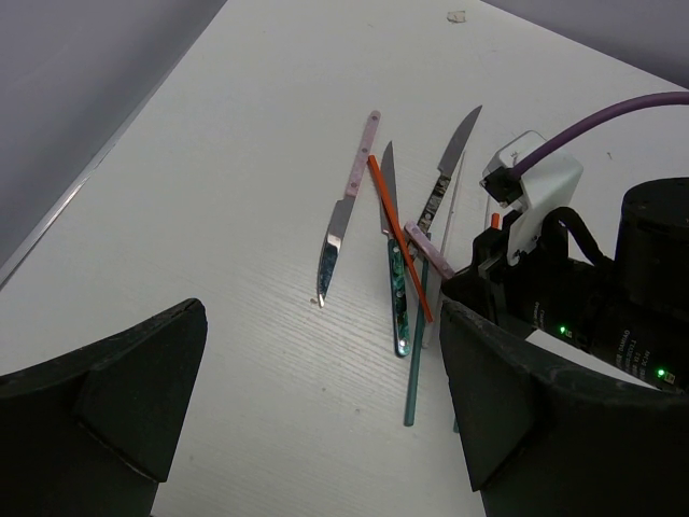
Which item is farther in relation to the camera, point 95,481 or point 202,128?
point 202,128

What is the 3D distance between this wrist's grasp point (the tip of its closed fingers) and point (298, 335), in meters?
0.240

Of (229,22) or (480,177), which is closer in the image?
(480,177)

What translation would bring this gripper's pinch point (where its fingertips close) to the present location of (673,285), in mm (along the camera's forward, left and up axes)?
(62, -176, 5)

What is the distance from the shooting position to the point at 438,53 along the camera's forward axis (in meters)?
0.529

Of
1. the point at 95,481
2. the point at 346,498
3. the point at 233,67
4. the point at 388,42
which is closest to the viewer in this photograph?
the point at 95,481

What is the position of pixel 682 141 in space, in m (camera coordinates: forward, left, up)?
(0.531, -0.439, 0.154)

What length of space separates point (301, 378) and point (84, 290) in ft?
0.685

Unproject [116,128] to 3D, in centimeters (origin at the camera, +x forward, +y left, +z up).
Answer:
(44.7, 23.4, 14.3)

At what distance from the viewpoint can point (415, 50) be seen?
52.6 cm

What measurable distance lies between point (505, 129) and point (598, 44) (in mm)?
222

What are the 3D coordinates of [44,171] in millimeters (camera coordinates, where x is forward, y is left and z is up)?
(407, 284, 88)

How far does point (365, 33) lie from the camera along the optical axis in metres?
0.524

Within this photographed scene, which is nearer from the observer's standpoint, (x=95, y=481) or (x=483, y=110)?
(x=95, y=481)

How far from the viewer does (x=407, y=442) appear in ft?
1.189

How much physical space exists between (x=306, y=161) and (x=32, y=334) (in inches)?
11.69

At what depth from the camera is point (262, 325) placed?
1.251 ft

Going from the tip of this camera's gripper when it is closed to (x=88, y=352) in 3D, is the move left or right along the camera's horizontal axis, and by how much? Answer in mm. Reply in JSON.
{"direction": "left", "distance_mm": 51}

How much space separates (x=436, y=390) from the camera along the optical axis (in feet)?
1.250

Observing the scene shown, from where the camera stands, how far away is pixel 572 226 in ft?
0.900

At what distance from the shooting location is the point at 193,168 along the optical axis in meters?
0.429

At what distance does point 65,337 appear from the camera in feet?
1.172

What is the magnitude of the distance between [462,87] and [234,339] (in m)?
0.399

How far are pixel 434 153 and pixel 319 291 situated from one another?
21.0cm

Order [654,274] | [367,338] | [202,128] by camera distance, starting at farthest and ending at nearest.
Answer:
[202,128]
[367,338]
[654,274]

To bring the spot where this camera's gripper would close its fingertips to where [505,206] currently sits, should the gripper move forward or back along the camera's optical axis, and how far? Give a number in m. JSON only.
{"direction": "forward", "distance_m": 0.128}

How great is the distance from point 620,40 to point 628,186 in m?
0.218
